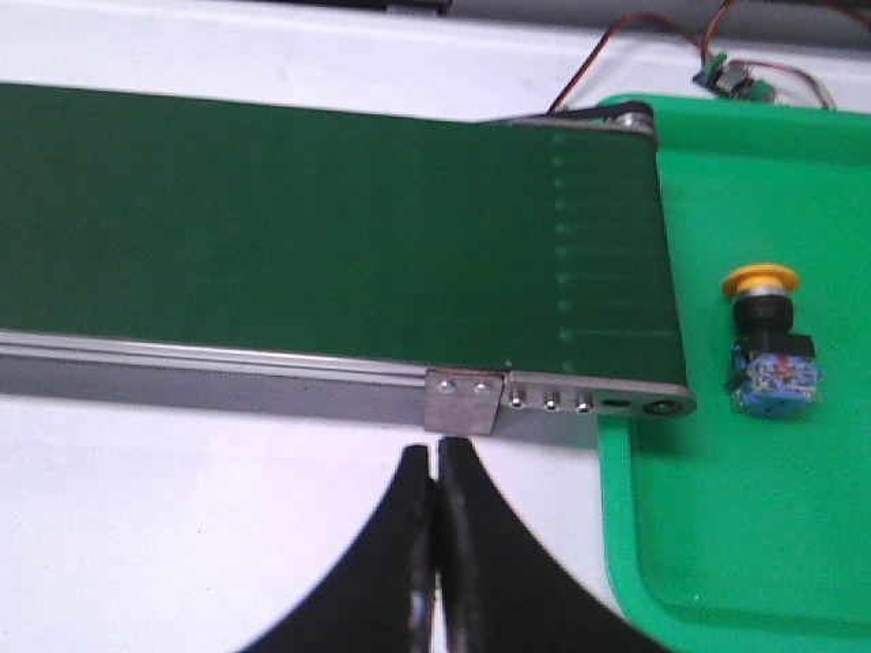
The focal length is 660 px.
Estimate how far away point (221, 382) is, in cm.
30.6
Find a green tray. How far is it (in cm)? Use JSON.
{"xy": [764, 544], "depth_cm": 30.5}
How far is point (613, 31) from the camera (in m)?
0.431
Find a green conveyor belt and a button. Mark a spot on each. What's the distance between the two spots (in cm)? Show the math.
Green conveyor belt: at (328, 231), depth ≈ 30.3 cm
Button: at (769, 342), depth ≈ 31.9 cm
Difference across the image ≈ 21.3 cm
Depth difference = 31.9 − 30.3 = 1.6 cm
Distance = √(difference across the image² + depth difference²) = √(21.3² + 1.6²) = 21.4 cm
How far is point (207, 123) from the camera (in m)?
0.327
